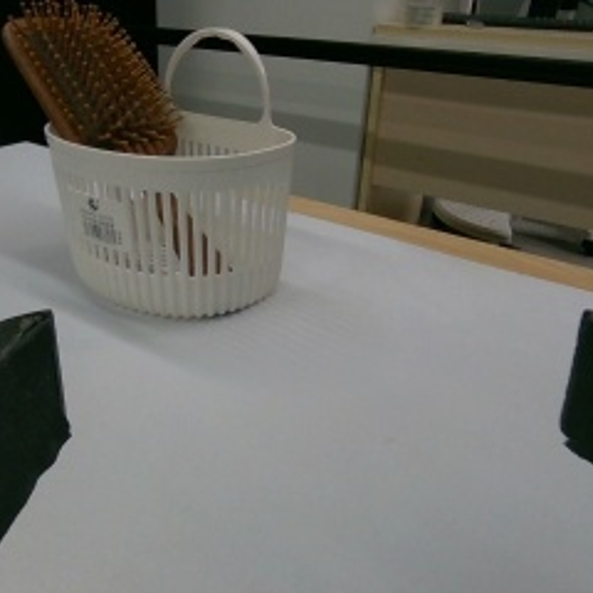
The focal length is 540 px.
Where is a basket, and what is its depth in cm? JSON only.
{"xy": [174, 216], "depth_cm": 29.3}
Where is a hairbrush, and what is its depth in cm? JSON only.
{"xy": [90, 77], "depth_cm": 34.2}
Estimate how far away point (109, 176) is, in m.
0.287
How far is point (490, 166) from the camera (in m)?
1.374
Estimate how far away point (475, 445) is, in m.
0.243
